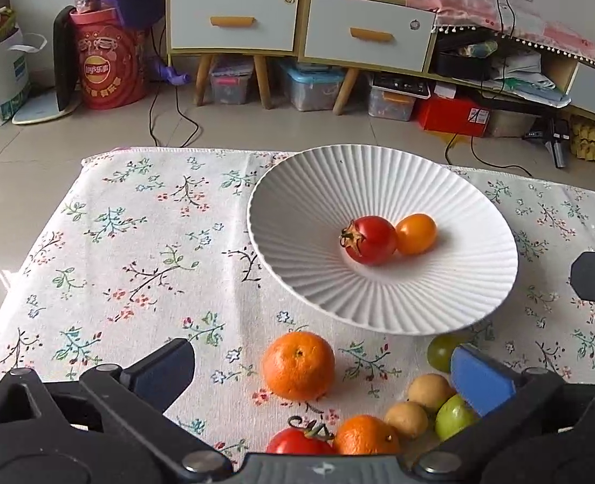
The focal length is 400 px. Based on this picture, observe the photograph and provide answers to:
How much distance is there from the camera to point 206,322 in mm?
261

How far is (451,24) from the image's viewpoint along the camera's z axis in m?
0.954

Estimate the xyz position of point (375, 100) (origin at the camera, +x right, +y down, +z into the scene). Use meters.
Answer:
(0.237, -0.438, 1.175)

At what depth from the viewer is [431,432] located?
21.1 cm

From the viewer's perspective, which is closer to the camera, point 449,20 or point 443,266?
point 443,266

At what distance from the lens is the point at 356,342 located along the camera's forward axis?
25.9cm

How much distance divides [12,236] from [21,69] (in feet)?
2.489

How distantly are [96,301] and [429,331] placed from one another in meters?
0.225

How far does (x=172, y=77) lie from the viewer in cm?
109.2

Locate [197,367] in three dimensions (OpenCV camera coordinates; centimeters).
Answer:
(-6.3, 7.7, 23.6)

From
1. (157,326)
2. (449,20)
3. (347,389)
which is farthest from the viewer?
(449,20)

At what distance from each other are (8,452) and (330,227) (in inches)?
11.20

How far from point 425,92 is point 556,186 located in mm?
794

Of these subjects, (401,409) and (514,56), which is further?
(514,56)

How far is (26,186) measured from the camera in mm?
870

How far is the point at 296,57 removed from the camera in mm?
1134

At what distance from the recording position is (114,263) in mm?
290

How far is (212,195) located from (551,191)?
393mm

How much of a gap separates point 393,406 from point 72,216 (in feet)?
1.005

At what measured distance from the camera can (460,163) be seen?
1068mm

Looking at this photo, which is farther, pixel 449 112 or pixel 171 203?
pixel 449 112

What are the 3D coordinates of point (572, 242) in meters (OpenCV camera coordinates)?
(0.294, -0.002, 0.359)

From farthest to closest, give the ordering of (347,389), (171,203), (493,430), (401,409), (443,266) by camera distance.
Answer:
(171,203)
(443,266)
(347,389)
(401,409)
(493,430)
